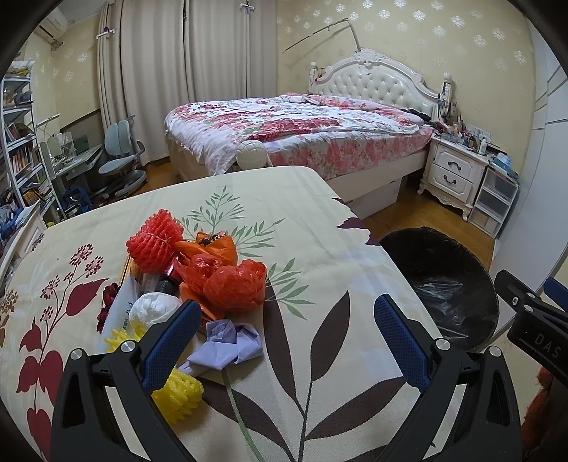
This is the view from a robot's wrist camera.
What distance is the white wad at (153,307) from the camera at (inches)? 5.1 in.
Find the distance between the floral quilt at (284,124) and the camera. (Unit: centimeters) 73.2 cm.
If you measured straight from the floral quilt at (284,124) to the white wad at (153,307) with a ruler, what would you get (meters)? 0.771 m.
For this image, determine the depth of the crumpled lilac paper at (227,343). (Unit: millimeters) 144 mm.
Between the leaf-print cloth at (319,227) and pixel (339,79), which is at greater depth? Pixel (339,79).
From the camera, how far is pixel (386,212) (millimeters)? 1432 mm.
